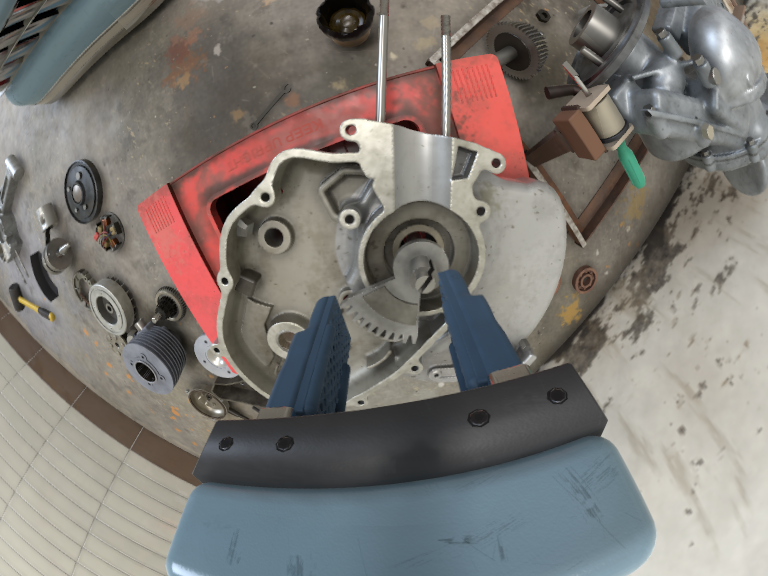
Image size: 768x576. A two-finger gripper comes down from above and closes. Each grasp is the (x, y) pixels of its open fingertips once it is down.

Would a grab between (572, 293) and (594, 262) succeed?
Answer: Yes

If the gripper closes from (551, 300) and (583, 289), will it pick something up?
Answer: No

